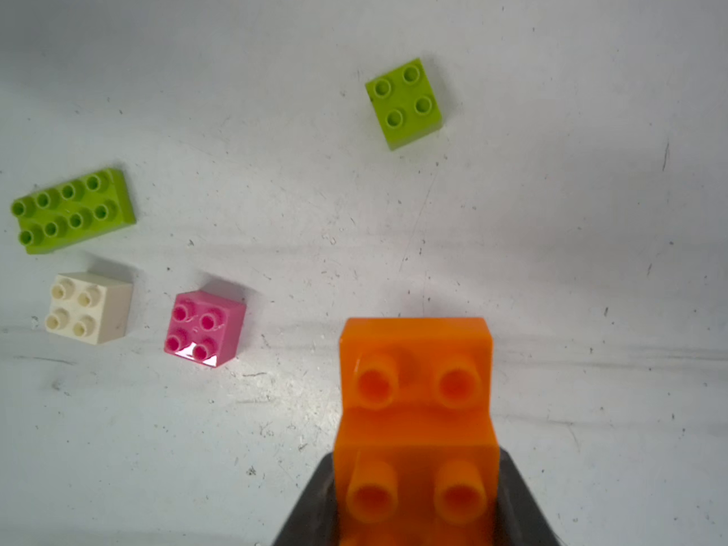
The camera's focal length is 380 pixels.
Let's figure out how wide the square lime brick @ (401, 91) is.
[A] 5 centimeters
[B] 3 centimeters
=> [B] 3 centimeters
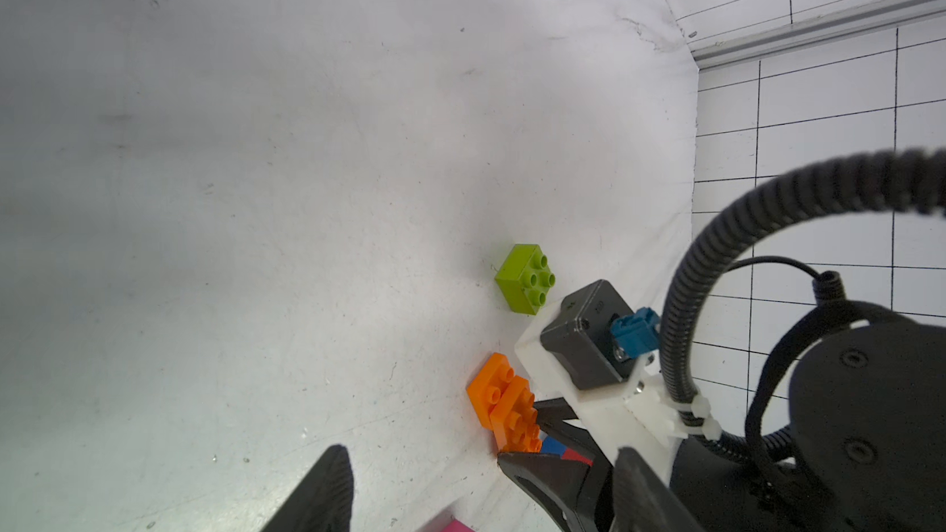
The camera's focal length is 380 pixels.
Let's figure out how wide the lego @ (523, 278) is.
[A] 4 centimeters
[B] 6 centimeters
=> [A] 4 centimeters
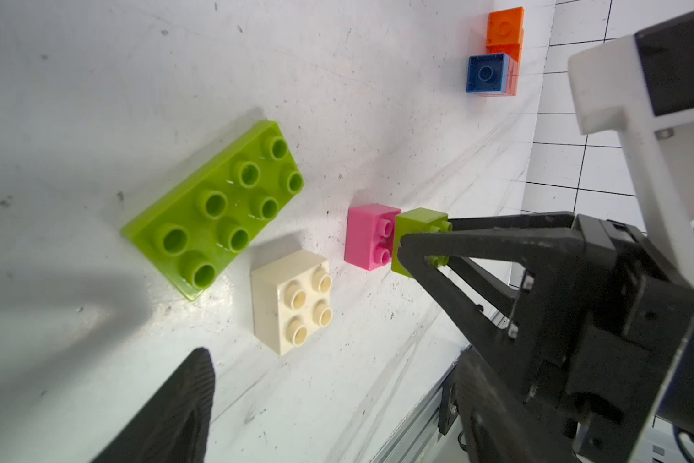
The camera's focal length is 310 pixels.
Let's figure out how wide the lime green brick @ (193, 231) is.
[A] 2 centimeters
[B] 3 centimeters
[C] 5 centimeters
=> [B] 3 centimeters
